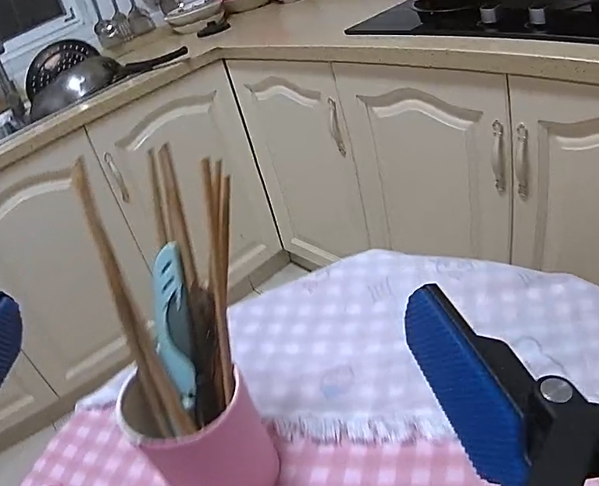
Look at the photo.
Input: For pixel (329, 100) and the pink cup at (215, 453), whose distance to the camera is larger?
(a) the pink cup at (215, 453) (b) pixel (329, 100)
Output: (b) pixel (329, 100)
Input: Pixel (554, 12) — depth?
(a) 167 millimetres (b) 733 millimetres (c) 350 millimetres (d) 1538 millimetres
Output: (b) 733 millimetres
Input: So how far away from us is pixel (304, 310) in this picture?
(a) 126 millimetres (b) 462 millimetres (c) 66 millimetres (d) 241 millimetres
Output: (b) 462 millimetres
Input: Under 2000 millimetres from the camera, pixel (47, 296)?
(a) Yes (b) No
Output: (a) Yes
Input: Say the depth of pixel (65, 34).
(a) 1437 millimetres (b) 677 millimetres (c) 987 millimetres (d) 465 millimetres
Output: (a) 1437 millimetres
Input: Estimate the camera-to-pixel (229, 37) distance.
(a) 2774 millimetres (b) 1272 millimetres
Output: (b) 1272 millimetres
